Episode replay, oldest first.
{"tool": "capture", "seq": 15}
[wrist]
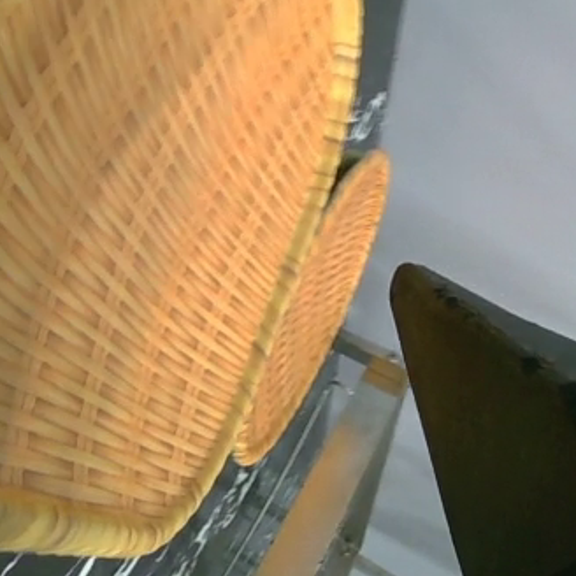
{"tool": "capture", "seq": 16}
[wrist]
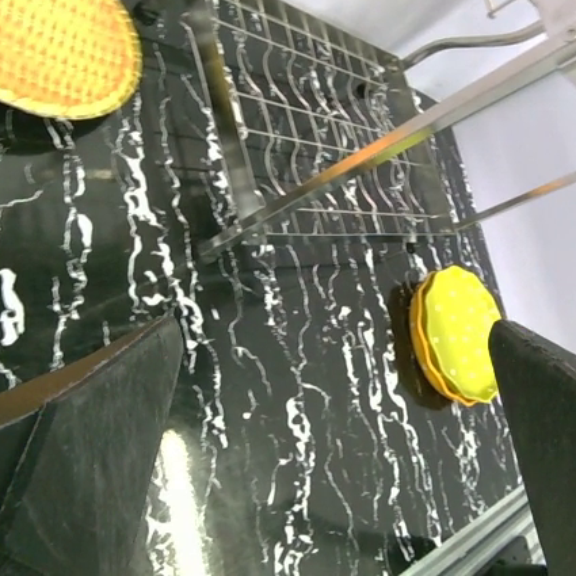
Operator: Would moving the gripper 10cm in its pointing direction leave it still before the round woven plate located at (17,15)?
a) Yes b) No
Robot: a) Yes
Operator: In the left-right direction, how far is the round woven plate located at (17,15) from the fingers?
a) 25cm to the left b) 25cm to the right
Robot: a) 25cm to the left
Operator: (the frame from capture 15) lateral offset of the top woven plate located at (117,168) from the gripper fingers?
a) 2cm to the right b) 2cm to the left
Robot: b) 2cm to the left
